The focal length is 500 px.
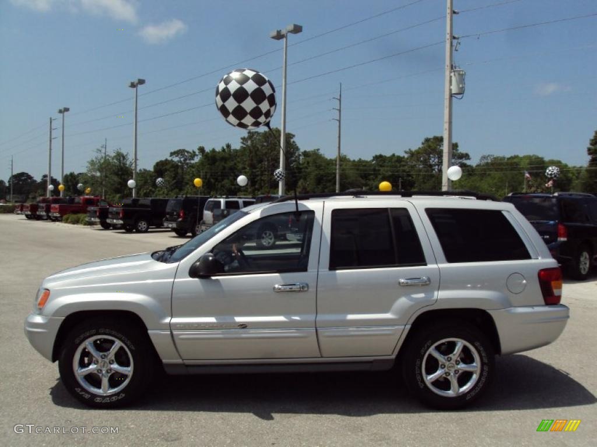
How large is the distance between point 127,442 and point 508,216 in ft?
11.8

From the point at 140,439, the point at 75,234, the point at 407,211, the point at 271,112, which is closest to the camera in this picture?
the point at 140,439

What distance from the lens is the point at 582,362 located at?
547cm

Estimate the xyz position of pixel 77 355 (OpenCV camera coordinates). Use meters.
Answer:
(-1.81, 1.09, 4.12)

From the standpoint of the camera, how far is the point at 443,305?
13.5 feet

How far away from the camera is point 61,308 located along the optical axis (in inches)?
160

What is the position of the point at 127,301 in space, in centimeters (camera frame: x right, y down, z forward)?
(-137, 62, 403)

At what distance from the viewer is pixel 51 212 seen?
3622 cm

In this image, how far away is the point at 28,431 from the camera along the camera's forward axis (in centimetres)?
377

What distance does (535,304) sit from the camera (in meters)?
4.27

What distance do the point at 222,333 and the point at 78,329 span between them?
1.19m

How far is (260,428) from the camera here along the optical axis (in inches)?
151

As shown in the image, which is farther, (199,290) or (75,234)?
(75,234)

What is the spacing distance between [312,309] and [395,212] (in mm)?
1108

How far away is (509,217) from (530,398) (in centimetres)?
162

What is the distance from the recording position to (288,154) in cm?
7056

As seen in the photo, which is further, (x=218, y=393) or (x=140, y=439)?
(x=218, y=393)

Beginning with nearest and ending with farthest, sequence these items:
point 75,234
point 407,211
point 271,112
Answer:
1. point 407,211
2. point 271,112
3. point 75,234

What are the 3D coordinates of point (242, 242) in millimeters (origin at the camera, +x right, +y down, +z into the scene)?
(-477, 166, 4266)

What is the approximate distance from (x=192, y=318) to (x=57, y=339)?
3.86 feet

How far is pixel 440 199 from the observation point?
4531mm

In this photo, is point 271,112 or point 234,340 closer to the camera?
point 234,340

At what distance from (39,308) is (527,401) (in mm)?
4278
